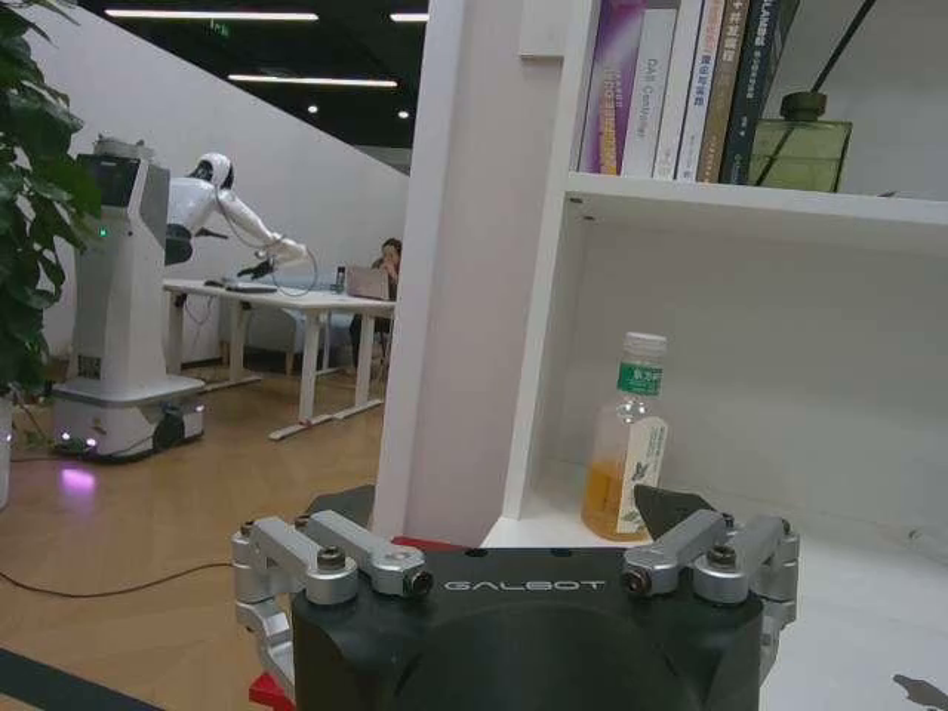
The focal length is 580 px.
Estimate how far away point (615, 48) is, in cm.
57.1
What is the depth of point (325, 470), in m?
2.737
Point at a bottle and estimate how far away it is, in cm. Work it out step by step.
Location: (630, 428)
Edge pixels: (596, 430), (663, 443)
Size in the image = sqrt((663 - 596)^2 + (443 - 430)^2) = 68 px
True size ≈ 6.5 cm
Distance from the camera = focal length * true size / size in the image = 580 * 6.5 / 68 = 55.4 cm
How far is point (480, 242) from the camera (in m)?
0.831
